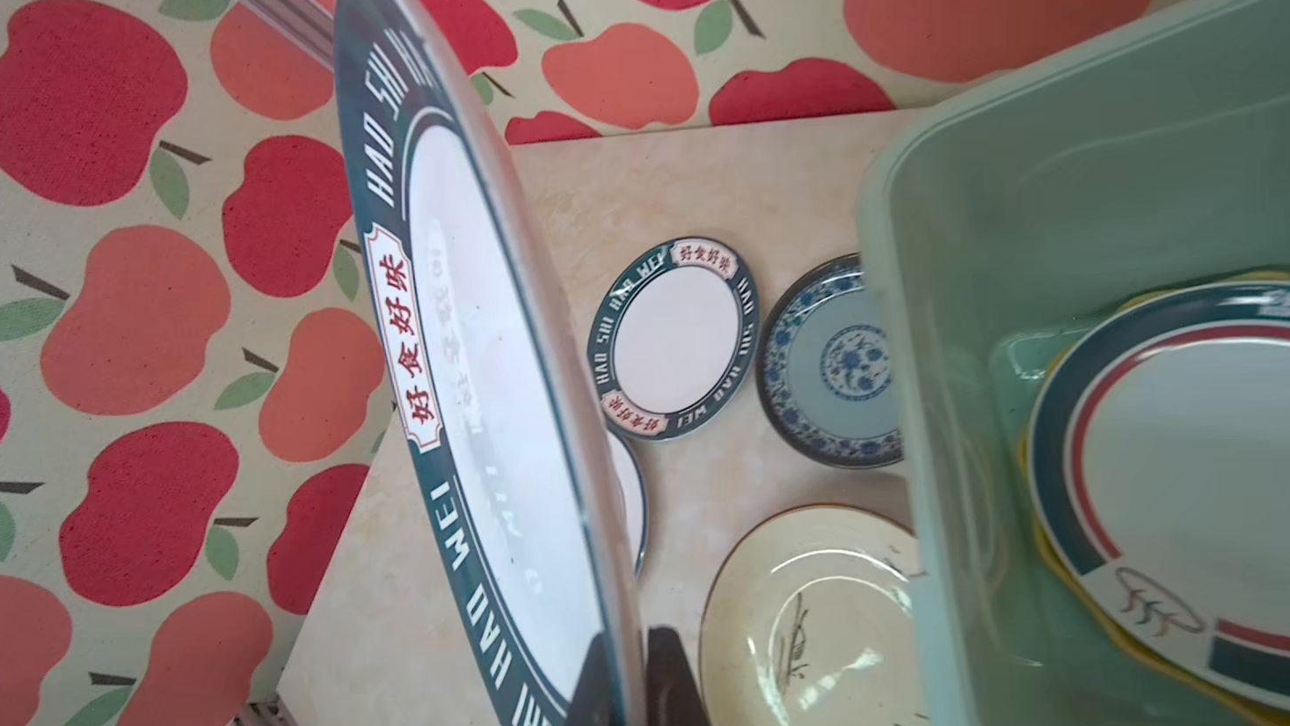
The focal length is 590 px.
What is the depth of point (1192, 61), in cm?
21.7
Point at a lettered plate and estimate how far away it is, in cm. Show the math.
Position in the image: (1247, 438)
Opposite edges: (1246, 282), (1246, 696)
Apparent size = 696 − 282 = 414 px
Physical size ≈ 17.7 cm
Distance = focal length × physical size / apparent size = 590 × 17.7 / 414 = 25.2 cm
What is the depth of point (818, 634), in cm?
37.8
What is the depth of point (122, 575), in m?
0.624
